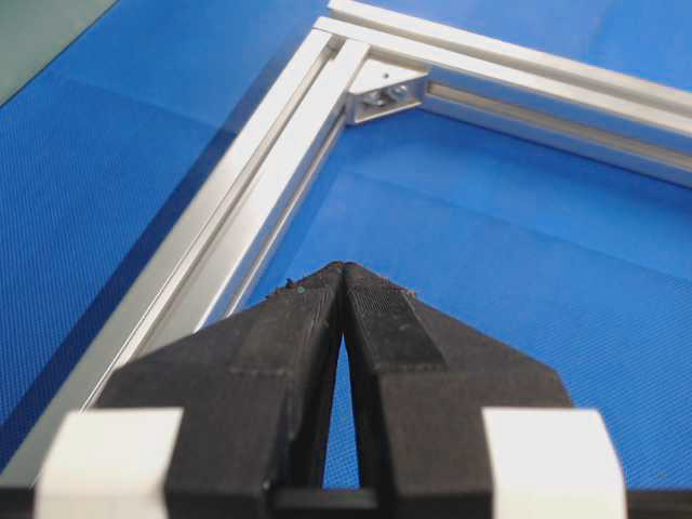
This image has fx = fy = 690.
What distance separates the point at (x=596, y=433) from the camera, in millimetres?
about 67 millimetres

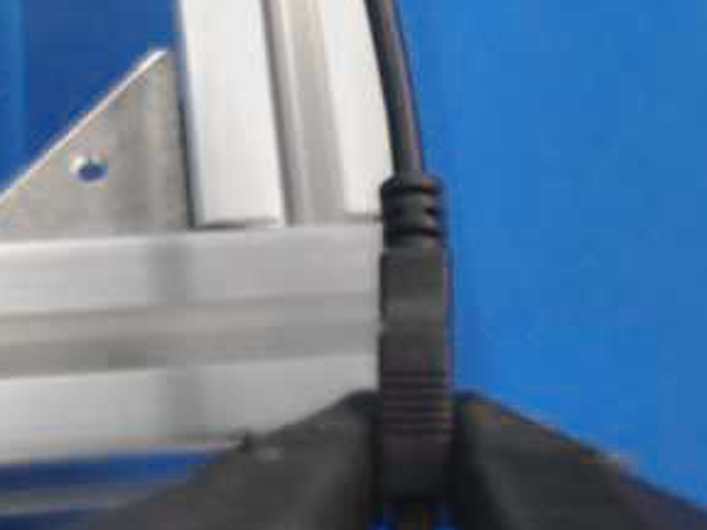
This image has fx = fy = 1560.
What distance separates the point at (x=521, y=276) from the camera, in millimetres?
about 233 millimetres

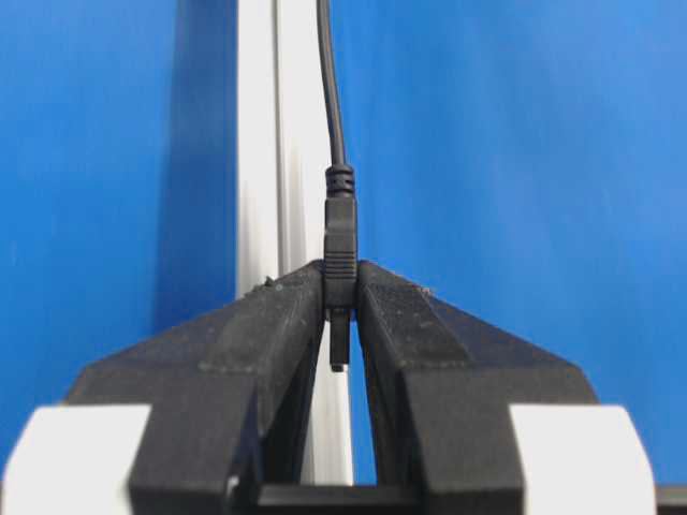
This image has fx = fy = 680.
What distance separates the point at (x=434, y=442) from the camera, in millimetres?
about 65 millimetres

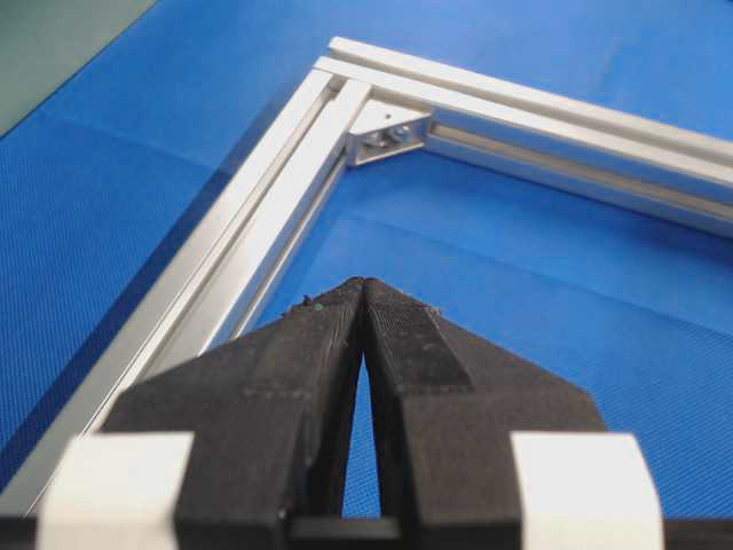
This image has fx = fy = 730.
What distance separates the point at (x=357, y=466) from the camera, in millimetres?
about 233 millimetres

